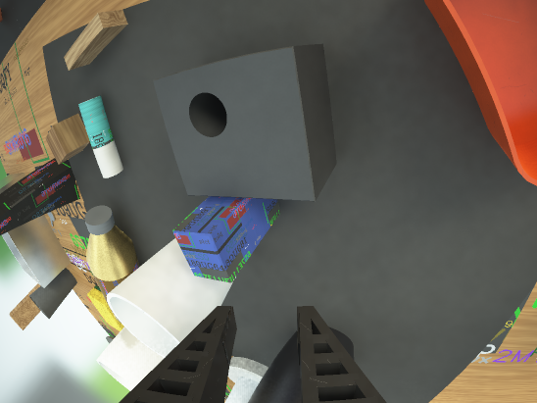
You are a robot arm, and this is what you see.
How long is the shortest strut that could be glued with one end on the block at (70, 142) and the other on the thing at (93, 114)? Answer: Around 2.7cm
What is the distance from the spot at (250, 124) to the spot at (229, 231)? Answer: Around 5.4cm
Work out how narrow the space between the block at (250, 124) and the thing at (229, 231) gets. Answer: Around 0.4cm
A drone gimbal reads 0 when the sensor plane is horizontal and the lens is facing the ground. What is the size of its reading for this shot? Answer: Around 41 deg
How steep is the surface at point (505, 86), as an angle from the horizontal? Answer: Around 0 deg
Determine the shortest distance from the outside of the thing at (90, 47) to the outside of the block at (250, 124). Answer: Around 7.6cm
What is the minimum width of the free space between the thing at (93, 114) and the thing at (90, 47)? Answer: Around 3.0cm
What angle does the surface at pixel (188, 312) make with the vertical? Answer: Around 6 deg
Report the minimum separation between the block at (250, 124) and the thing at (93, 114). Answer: Around 10.9cm
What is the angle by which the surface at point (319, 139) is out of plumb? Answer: Around 0 deg
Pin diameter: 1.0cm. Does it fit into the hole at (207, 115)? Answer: Yes
